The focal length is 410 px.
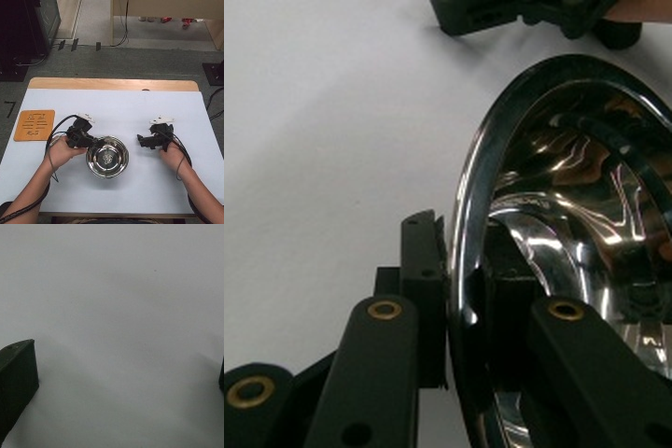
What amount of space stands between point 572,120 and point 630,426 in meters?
0.118

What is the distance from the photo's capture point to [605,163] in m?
0.168

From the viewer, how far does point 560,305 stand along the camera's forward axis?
7.6 cm

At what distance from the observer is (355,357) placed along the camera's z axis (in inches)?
2.36

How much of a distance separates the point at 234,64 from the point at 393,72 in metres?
0.068

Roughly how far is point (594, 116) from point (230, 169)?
0.437 ft

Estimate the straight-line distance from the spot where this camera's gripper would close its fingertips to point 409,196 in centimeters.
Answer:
6.1

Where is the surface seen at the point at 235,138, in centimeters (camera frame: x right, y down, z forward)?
(-7.8, -3.1, 14.2)

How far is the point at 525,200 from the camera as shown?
164 mm

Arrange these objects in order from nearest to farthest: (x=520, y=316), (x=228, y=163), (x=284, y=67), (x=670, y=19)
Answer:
(x=520, y=316), (x=228, y=163), (x=284, y=67), (x=670, y=19)

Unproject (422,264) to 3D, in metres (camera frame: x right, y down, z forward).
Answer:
(-0.005, 0.008, 0.085)

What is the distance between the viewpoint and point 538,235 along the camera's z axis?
0.544 feet

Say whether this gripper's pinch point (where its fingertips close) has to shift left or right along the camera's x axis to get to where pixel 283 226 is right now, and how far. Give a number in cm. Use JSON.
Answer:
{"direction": "left", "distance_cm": 6.0}

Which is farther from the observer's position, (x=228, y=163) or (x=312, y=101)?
(x=312, y=101)

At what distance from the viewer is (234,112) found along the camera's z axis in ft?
0.476

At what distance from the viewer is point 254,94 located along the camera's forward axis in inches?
5.94

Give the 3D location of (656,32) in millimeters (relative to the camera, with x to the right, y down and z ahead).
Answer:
(151, -140, 307)

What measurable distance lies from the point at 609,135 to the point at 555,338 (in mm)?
119

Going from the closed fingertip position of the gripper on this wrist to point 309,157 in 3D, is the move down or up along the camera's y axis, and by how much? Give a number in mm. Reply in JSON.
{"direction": "up", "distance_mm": 32}

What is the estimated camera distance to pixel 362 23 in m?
0.186

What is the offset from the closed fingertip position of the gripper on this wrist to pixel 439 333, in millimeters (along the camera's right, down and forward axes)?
(-2, 15, -33)

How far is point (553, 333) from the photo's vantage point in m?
0.068

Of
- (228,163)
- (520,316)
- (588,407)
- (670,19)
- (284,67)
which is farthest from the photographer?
(670,19)

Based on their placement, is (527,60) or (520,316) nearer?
(520,316)

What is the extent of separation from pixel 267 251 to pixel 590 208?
0.416ft

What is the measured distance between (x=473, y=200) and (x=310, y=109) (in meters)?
0.105

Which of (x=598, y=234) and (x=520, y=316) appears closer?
(x=520, y=316)
